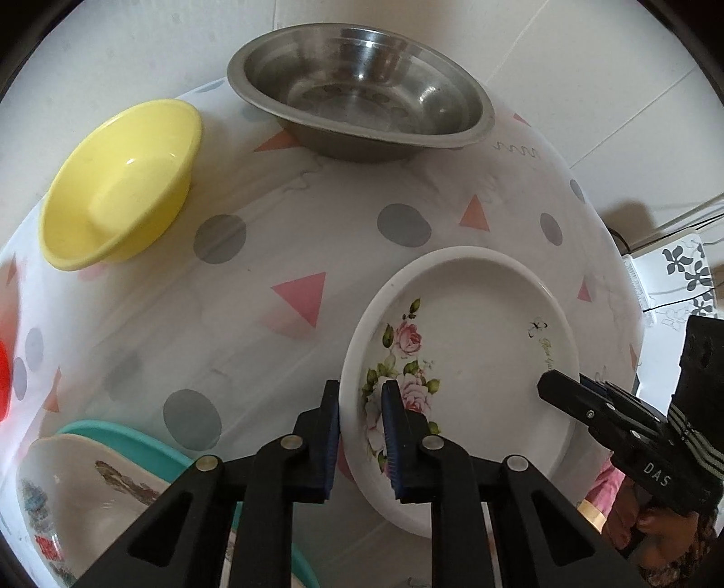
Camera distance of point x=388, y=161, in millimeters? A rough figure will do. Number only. 160
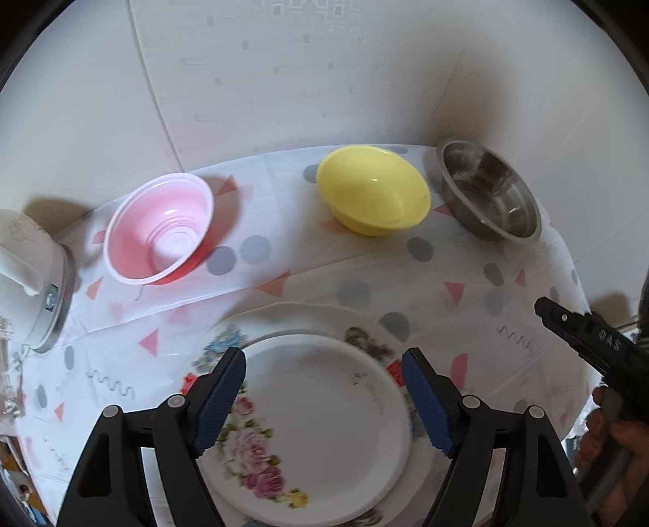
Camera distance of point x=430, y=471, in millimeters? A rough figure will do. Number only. 163
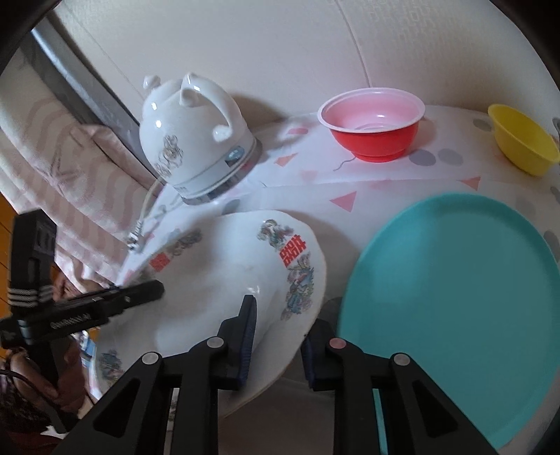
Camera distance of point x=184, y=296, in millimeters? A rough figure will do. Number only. 187
